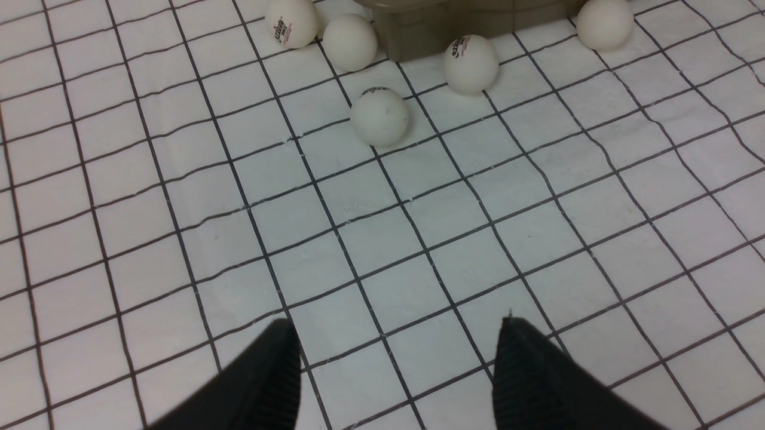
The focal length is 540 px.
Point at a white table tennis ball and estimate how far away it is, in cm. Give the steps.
Position in the image: (378, 111)
Endpoints: (361, 140), (398, 95)
Size in pixels = √((398 − 361)² + (140 − 95)²) = 58 px
True size ≈ 4.0 cm
Depth = focal length × true size / size in pixels = 540 × 4.0 / 58 = 37.2 cm
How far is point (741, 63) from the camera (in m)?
0.41
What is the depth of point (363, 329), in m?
0.33
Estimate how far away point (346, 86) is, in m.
0.41
